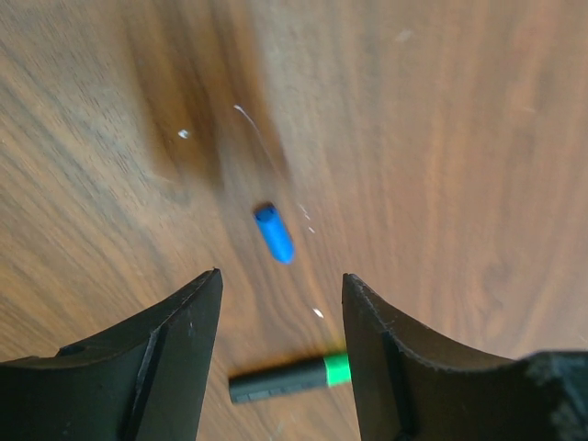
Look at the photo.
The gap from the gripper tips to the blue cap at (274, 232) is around 0.042 metres.
